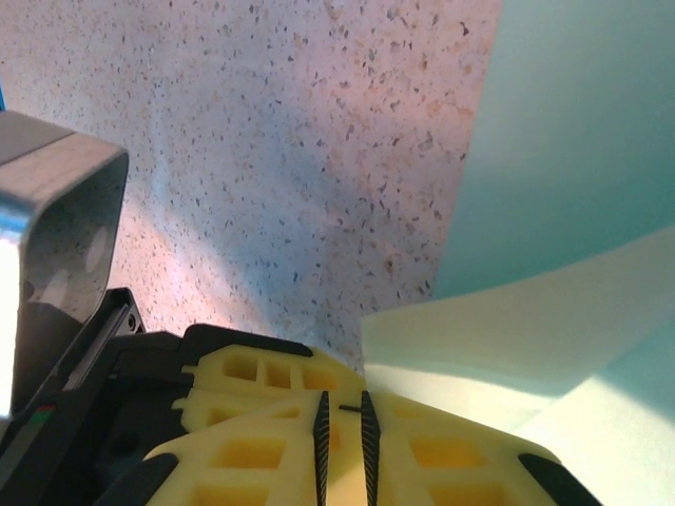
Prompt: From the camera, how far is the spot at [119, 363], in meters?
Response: 0.108 meters

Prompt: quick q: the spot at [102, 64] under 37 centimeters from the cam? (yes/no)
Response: yes

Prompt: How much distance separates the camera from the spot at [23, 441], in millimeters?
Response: 88 millimeters

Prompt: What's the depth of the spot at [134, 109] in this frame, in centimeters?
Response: 22.5 centimeters

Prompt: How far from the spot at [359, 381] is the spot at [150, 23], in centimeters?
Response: 18.8 centimeters

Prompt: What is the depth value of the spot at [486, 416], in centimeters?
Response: 11.9 centimeters

